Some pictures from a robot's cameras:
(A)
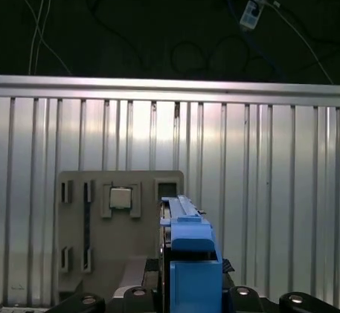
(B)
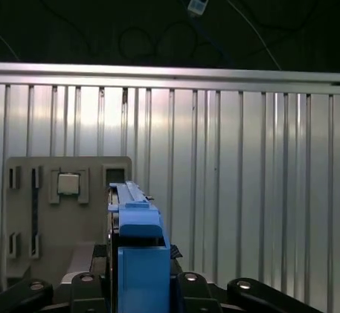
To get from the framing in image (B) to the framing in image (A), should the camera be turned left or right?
Left.
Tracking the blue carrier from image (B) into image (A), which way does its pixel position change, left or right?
Right.
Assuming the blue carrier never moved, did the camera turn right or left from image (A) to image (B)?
Right.
